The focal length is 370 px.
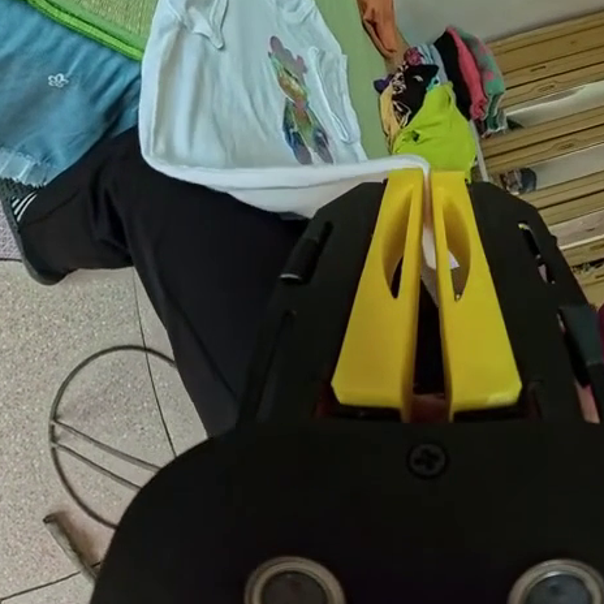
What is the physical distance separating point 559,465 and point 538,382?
1.8cm

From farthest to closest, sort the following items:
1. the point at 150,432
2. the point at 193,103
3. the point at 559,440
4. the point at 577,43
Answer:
1. the point at 577,43
2. the point at 150,432
3. the point at 193,103
4. the point at 559,440

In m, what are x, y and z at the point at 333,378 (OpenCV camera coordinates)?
(0.006, 0.015, 0.073)

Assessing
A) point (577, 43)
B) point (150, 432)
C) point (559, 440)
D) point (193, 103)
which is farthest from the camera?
point (577, 43)

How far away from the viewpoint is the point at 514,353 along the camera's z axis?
0.212 feet

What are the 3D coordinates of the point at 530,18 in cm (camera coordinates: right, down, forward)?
(120.8, -155.1, 132.5)

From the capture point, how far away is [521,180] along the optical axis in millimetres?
1630

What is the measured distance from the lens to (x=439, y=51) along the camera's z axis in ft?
4.41

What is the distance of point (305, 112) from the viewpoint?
59.0 cm

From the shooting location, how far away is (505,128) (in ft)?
5.39

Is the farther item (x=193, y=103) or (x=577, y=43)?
(x=577, y=43)

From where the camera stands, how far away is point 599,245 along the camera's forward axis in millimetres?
1420

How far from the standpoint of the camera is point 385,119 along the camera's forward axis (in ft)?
3.17

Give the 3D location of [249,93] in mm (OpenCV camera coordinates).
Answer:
(-89, -278, 462)

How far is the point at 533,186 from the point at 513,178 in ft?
0.39

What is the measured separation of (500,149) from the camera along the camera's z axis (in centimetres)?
164.6

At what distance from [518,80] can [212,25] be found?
1906 millimetres

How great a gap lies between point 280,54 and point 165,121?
32.1 cm

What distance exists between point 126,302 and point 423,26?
6.022 feet

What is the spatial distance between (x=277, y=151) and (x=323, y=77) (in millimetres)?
292

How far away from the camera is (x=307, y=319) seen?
82 millimetres

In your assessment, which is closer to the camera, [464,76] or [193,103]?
[193,103]
